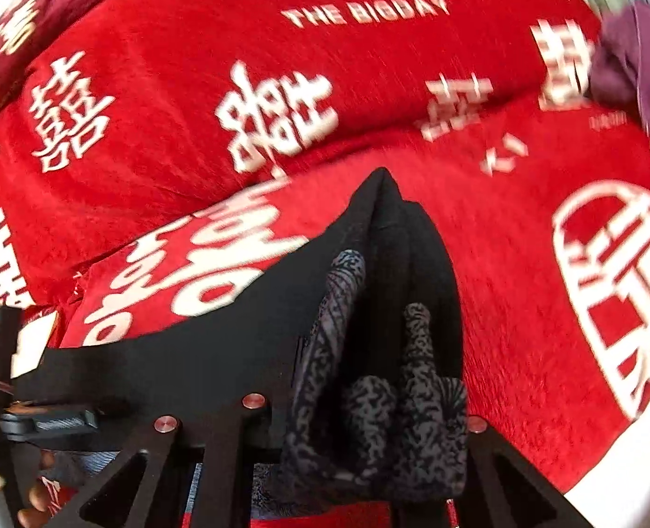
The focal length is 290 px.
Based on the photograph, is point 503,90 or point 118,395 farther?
point 503,90

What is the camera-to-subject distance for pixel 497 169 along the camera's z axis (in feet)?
1.106

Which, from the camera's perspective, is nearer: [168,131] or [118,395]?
[118,395]

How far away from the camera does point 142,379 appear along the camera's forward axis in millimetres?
210

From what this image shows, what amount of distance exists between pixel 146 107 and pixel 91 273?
0.346 m

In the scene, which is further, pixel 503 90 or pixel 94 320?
pixel 503 90

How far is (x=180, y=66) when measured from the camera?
349 millimetres

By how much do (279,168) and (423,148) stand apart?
0.778ft

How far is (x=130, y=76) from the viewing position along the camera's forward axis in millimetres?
340

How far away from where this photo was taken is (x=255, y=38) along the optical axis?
13.82 inches

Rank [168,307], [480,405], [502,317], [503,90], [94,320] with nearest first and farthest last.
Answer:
1. [480,405]
2. [502,317]
3. [168,307]
4. [94,320]
5. [503,90]

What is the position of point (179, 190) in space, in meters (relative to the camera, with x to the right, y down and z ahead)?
(-0.247, -0.126, 0.439)

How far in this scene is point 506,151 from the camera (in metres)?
0.348

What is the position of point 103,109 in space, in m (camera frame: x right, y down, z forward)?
(-0.405, -0.291, 0.360)

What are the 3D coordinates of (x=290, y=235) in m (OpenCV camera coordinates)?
(-0.039, -0.031, 0.318)

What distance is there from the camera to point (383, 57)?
0.383 meters

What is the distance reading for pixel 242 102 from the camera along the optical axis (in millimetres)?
385

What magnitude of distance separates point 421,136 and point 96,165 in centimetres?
58.6

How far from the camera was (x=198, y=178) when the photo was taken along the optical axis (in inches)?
17.09

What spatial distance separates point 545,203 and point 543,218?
0.029m

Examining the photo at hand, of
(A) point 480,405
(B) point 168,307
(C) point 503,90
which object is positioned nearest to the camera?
(A) point 480,405

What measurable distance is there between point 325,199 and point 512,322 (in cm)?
25.9

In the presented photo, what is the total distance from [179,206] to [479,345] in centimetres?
48.7
